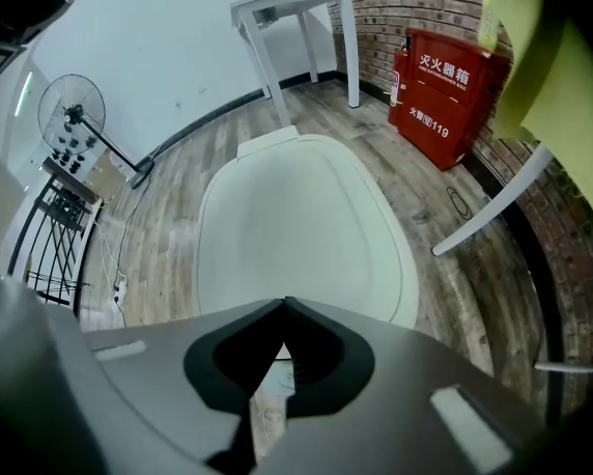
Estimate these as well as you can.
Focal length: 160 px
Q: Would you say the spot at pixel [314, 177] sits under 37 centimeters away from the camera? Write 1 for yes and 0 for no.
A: 1
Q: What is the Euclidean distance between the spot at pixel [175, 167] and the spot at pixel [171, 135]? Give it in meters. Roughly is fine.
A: 0.63 meters
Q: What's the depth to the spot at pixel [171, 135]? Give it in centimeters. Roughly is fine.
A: 119 centimeters
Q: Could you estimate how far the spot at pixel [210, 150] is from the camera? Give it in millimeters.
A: 966 millimeters
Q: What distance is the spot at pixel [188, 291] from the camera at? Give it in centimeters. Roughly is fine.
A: 58 centimeters
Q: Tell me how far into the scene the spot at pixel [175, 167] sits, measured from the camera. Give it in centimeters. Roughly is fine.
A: 102 centimeters
